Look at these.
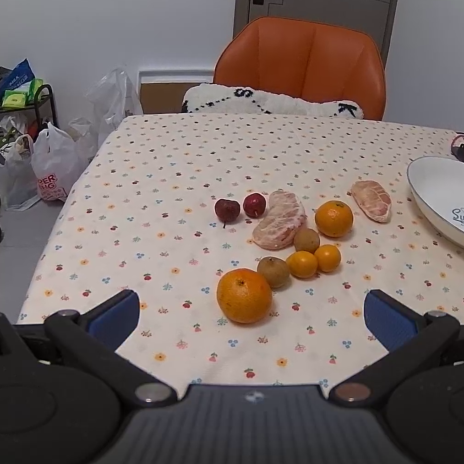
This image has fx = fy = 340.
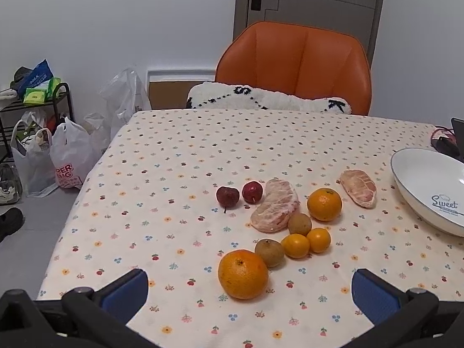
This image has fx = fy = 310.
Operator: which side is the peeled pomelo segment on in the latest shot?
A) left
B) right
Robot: B) right
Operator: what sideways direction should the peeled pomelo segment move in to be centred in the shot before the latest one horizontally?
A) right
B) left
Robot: B) left
